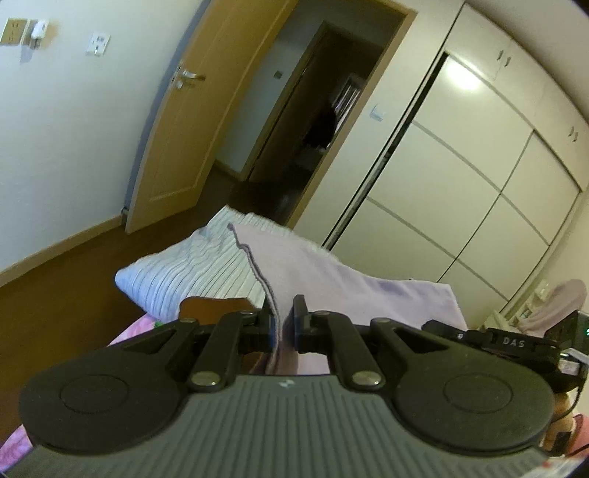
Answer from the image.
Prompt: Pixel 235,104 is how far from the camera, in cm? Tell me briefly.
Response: Pixel 235,104 is at a depth of 189.4cm.

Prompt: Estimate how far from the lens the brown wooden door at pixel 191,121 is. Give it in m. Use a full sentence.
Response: The z-distance from the camera to the brown wooden door at pixel 191,121 is 1.544m.

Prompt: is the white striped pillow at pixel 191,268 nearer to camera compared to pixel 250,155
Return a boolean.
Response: true

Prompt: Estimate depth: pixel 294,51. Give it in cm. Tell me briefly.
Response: The distance from the camera to pixel 294,51 is 216.3cm.

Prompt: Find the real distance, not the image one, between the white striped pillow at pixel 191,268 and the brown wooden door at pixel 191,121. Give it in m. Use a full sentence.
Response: The direct distance between the white striped pillow at pixel 191,268 and the brown wooden door at pixel 191,121 works out to 1.259m.

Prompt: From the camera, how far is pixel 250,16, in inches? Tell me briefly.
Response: In camera coordinates, pixel 250,16 has a depth of 52.1in.

